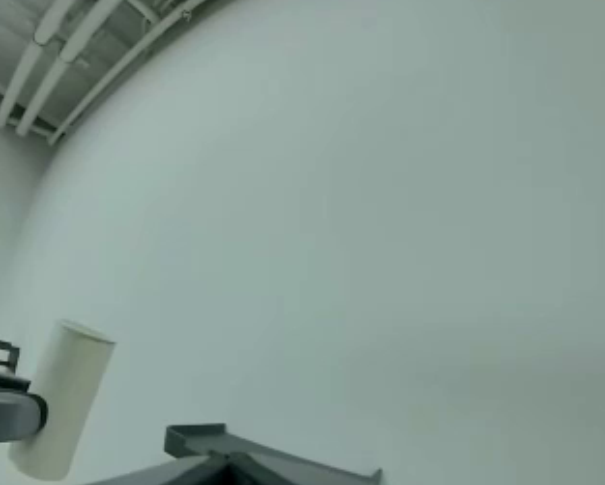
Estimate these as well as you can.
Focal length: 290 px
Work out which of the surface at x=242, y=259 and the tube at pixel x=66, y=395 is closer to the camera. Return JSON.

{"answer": "tube at pixel x=66, y=395"}

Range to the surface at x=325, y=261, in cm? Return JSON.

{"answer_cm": 32.4}

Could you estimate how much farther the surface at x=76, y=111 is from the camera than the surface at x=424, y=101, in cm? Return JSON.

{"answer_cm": 110.8}

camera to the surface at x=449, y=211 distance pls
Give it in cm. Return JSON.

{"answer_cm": 29.5}

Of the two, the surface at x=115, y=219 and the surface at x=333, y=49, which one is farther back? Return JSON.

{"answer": "surface at x=115, y=219"}

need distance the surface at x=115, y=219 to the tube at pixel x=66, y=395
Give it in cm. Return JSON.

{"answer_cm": 60.9}

